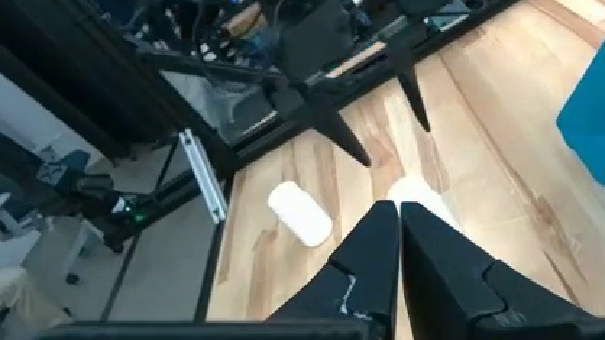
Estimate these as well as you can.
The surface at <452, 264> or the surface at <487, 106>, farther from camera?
It's the surface at <487, 106>.
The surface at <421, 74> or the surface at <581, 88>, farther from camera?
It's the surface at <421, 74>.
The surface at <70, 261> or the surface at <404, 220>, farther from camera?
It's the surface at <70, 261>.
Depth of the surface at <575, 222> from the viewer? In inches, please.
I'd say 13.6 inches.
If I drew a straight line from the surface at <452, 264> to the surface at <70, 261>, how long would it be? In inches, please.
My estimate is 143.4 inches.
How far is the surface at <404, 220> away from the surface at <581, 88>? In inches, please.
I'd say 13.0 inches.
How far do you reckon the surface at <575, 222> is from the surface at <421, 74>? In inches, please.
Roughly 14.0 inches in a straight line.
